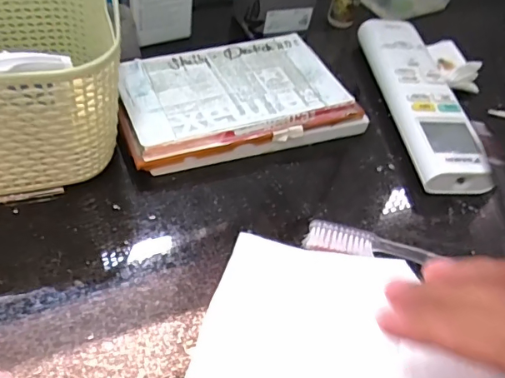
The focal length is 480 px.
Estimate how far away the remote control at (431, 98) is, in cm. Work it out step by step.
Opposite edges: (388, 20), (465, 194)
Actual span across the line of sight ≈ 13.8 cm
Span in pixels = √((465 - 388)² + (194 - 20)²) = 190 px
Depth = focal length · actual span / span in pixels = 480 · 13.8 / 190 = 34.9 cm
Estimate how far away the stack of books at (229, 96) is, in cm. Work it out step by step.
Opposite edges: (120, 132), (345, 88)
Actual span across the line of sight ≈ 15.6 cm
Span in pixels = √((345 - 120)² + (132 - 88)²) = 229 px
Depth = focal length · actual span / span in pixels = 480 · 15.6 / 229 = 32.7 cm
